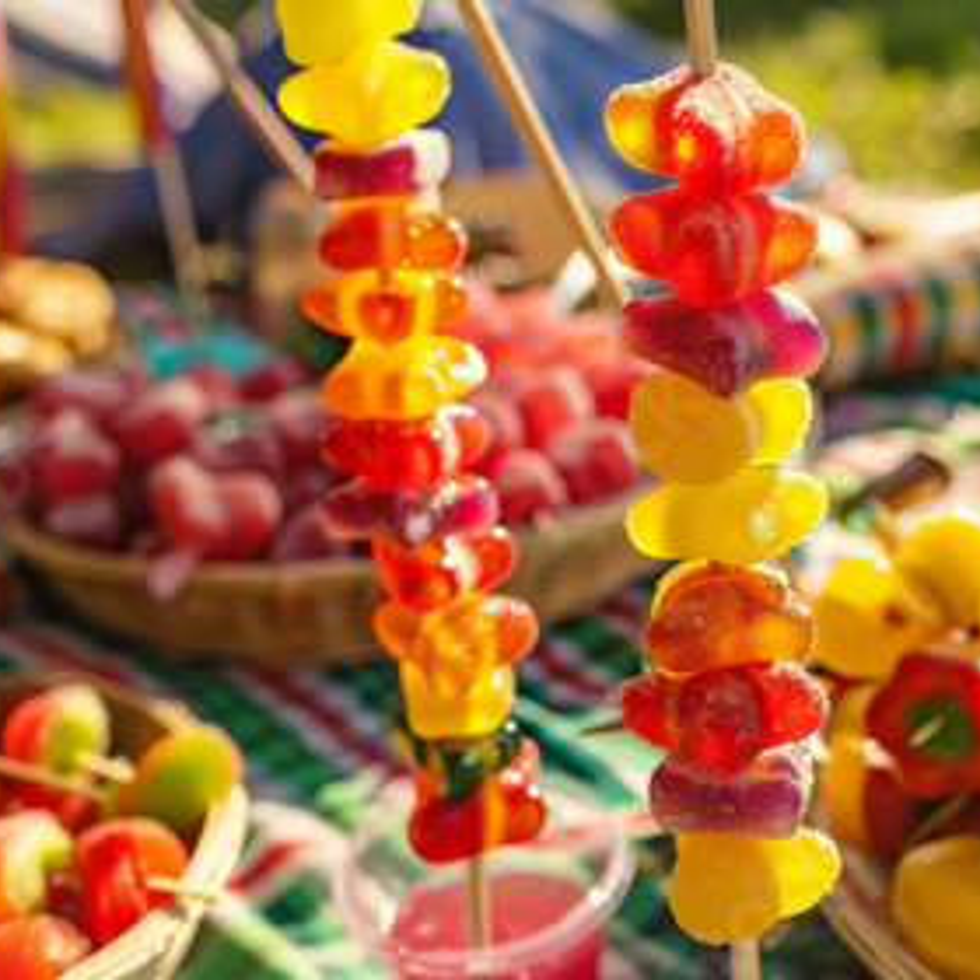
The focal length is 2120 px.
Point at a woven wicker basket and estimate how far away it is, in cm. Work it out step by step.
Pixel: (313, 589)
Opposite edges: (68, 603), (649, 568)
Size in the image = √((649 - 68)² + (603 - 568)²) = 582 px
Actual size ≈ 21.6 cm
Distance from the camera = focal length × actual size / size in the image = 2120 × 21.6 / 582 = 78.7 cm
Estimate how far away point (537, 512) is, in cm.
76.9
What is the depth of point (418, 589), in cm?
54.1
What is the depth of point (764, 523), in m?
0.48
